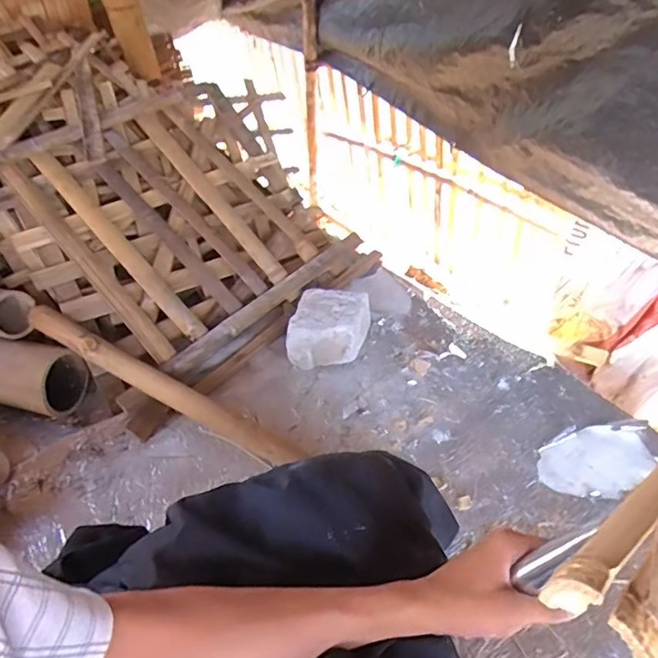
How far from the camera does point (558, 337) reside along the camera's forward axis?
145.7 centimetres

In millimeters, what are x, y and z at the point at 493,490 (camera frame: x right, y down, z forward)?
(217, 213, 691)

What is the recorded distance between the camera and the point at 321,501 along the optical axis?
51.4 centimetres

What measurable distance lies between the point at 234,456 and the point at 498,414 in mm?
394

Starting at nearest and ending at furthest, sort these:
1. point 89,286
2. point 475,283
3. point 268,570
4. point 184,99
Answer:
point 268,570 < point 89,286 < point 184,99 < point 475,283

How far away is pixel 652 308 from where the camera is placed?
1138mm

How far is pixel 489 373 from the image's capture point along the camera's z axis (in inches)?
33.30

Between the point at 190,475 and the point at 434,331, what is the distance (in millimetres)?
472

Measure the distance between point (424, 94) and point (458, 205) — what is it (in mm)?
397

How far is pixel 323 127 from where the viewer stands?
2.19m

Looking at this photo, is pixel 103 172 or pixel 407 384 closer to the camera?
pixel 407 384

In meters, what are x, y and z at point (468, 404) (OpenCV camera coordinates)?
(0.213, 0.116, 0.802)

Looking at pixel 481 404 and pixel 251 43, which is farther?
pixel 251 43

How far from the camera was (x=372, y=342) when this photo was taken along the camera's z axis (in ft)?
3.01

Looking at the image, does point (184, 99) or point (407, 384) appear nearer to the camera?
point (407, 384)

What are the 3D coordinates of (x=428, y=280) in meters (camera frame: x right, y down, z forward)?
(0.361, -0.176, 1.909)

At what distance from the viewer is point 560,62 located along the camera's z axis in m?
1.10

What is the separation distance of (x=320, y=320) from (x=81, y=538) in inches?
17.30

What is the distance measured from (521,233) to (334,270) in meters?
0.92

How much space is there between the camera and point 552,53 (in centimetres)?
110.4

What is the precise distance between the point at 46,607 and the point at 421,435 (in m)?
0.54

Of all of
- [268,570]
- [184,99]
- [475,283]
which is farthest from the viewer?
[475,283]

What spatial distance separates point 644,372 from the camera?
119.3 cm
